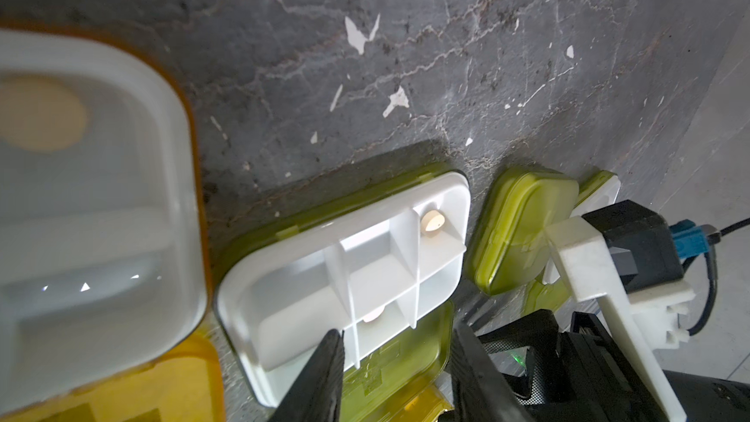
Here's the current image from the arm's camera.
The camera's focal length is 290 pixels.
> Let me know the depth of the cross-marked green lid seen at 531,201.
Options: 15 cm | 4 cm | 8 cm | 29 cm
15 cm
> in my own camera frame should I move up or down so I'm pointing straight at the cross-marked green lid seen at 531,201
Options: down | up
up
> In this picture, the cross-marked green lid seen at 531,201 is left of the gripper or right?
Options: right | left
right
